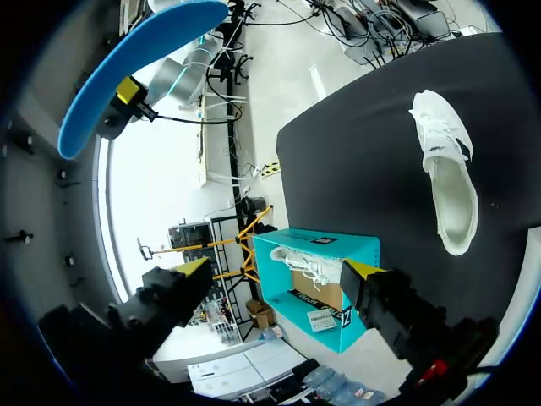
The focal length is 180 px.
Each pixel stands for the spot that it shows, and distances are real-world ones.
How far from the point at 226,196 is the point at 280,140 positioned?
258.9 centimetres

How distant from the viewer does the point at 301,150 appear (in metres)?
0.589

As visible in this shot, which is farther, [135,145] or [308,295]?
[135,145]

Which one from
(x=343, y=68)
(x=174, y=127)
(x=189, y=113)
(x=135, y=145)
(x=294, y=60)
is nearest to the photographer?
(x=343, y=68)

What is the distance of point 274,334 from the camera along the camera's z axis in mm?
2435

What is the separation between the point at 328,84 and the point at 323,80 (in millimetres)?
82

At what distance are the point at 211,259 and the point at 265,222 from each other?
1.018 meters

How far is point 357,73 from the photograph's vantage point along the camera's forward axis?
3.374ft

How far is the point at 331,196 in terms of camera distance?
1.645 ft

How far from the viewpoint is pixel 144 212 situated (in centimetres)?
229.0

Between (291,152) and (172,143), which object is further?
(172,143)

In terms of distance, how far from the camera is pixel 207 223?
2496 mm

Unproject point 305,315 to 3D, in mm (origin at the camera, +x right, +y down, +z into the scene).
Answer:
(97, 398, 499)

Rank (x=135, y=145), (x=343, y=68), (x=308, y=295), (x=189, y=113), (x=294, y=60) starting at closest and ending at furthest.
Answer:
(x=308, y=295), (x=343, y=68), (x=294, y=60), (x=135, y=145), (x=189, y=113)

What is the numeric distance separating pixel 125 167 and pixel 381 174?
331.9 centimetres

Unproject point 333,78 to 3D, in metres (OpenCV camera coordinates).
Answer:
(0.488, -1.023, 1.230)

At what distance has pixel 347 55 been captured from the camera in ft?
2.552

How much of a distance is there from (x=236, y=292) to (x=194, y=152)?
2.694m

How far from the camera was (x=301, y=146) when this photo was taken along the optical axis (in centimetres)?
58.7

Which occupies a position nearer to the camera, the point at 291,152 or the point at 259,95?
the point at 291,152

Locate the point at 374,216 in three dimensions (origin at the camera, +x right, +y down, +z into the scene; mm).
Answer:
(238, 49, 388)

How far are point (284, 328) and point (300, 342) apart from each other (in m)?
0.441

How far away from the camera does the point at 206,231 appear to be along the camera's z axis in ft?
8.084
